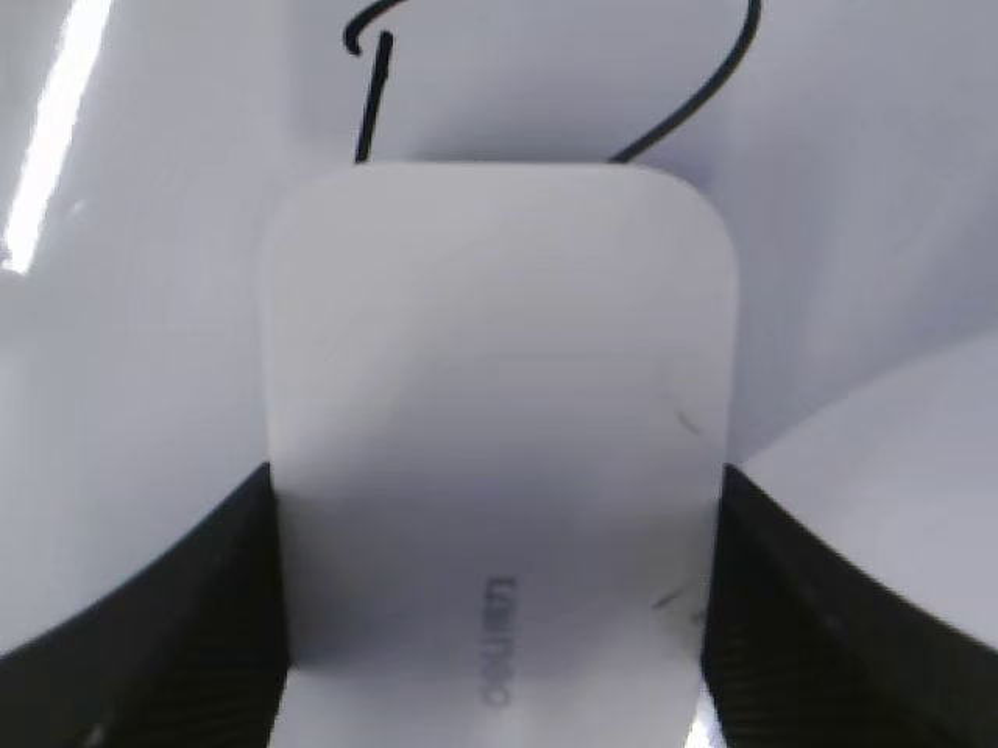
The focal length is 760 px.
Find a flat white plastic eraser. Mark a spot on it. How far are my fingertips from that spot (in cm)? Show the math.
Where the fingertips would meet: pixel (495, 505), depth ≈ 12.1 cm
Flat white plastic eraser: pixel (496, 452), depth ≈ 10.4 cm
Forward = object depth - fingertip depth = 10.4 - 12.1 = -1.7 cm
Right of the fingertips ≈ 0.0 cm
Down from the fingertips ≈ -1.1 cm
Distance = sqrt(forward^2 + right^2 + down^2) = sqrt((-1.7)^2 + 0.0^2 + (-1.1)^2) = 2.0 cm
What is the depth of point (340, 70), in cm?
12.5
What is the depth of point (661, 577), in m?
0.11
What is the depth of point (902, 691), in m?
0.06
